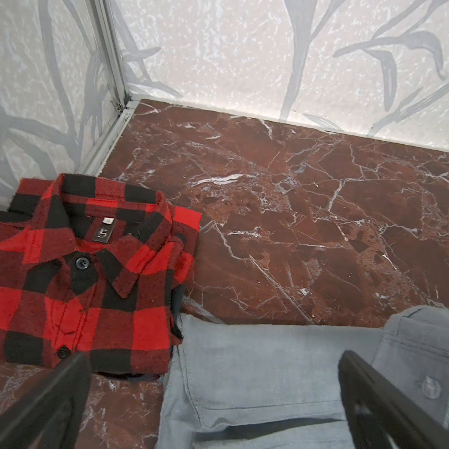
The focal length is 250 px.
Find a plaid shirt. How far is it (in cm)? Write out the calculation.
Location: (45, 293)
Endpoints: (47, 366), (78, 175)
Apparent span = √((78 − 47)² + (366 − 175)²) = 193 px
Physical span ≈ 20.2 cm
Depth = focal length × physical span / apparent span = 250 × 20.2 / 193 = 26.2 cm
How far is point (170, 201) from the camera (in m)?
0.434
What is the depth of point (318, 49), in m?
0.479
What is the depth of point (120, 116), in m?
0.562
